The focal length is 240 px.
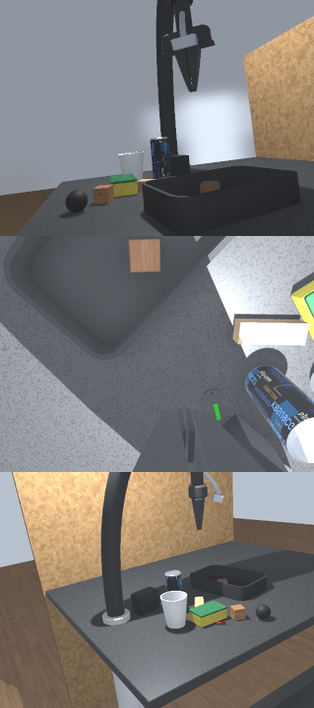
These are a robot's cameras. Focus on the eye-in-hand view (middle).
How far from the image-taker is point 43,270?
30.4 centimetres

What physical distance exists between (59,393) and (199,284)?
0.263 metres

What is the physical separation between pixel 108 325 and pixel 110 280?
60 mm

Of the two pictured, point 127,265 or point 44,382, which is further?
point 44,382

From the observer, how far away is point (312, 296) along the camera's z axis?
0.888 ft

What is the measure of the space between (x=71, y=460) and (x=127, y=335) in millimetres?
248

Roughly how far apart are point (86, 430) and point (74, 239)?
11.11 inches

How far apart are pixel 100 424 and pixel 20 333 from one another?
181 millimetres

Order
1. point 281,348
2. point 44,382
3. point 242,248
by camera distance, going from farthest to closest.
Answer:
point 44,382
point 281,348
point 242,248

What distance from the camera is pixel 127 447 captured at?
1.298ft

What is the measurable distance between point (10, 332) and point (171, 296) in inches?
9.36

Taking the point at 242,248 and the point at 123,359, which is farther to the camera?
the point at 123,359

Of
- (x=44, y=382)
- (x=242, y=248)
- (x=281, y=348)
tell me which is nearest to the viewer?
(x=242, y=248)

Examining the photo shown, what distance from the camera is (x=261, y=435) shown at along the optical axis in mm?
379

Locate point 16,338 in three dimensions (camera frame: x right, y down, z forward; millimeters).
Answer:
(-201, -23, 338)

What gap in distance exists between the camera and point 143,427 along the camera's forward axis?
1.252 feet

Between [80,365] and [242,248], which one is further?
[80,365]

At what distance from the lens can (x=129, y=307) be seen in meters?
0.316

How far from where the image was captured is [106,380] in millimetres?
356

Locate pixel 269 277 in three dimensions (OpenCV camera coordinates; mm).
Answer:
(143, -97, 301)

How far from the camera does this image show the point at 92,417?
1.240ft

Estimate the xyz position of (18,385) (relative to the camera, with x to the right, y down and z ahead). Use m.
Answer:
(-0.212, 0.048, 0.364)

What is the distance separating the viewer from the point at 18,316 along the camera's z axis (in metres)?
0.328
